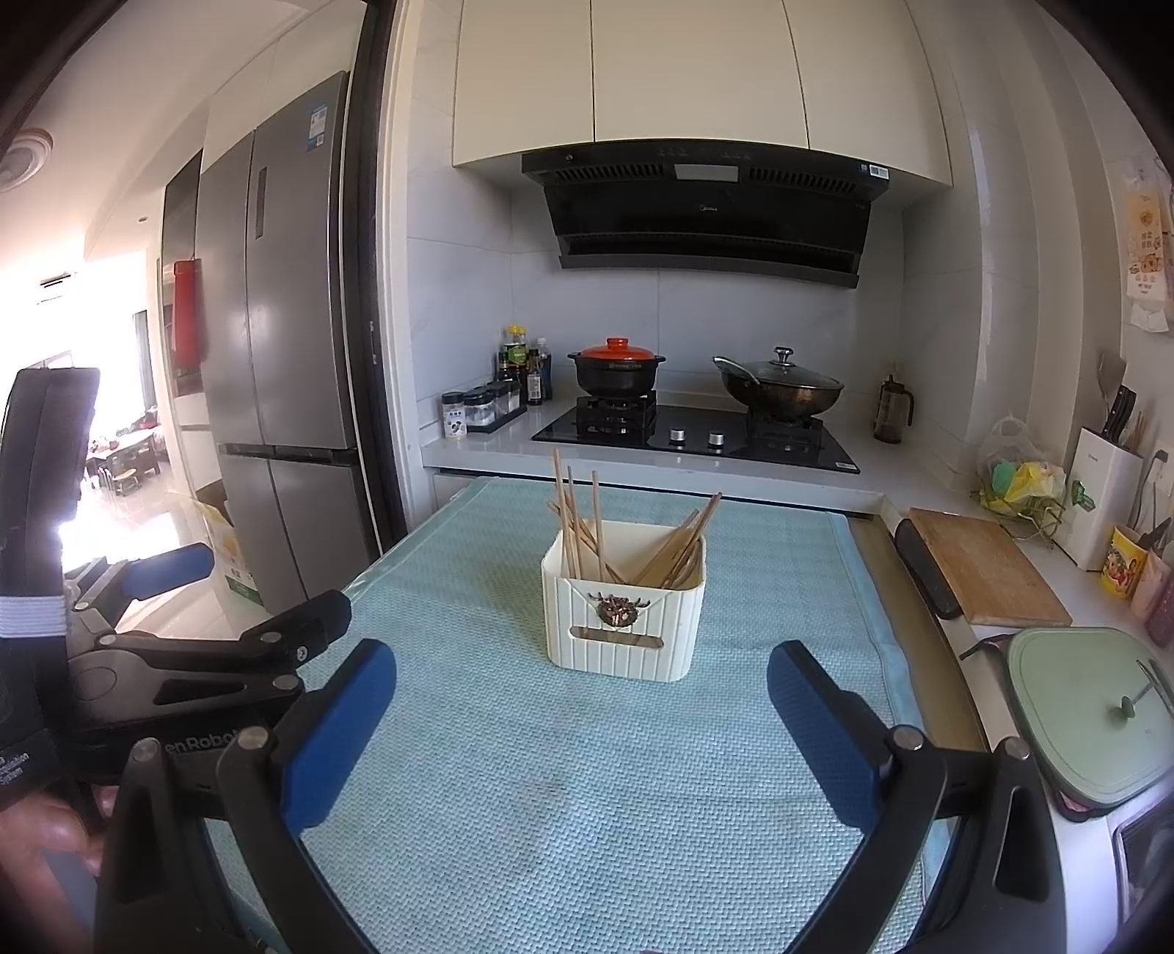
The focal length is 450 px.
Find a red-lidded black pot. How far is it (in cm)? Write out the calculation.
Position in the image: (613, 369)
Opposite edges: (576, 368), (656, 368)
Span in the image = 656 - 576 = 80 px
Real span: about 20.1 cm
Depth = focal length * real span / span in the image = 450 * 20.1 / 80 = 113.1 cm
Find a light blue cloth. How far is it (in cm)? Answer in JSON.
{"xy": [527, 806], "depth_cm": 31.9}
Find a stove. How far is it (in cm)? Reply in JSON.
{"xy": [601, 422], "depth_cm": 111.0}
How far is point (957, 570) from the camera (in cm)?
46.1
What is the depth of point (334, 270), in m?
0.826
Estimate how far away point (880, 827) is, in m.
0.049
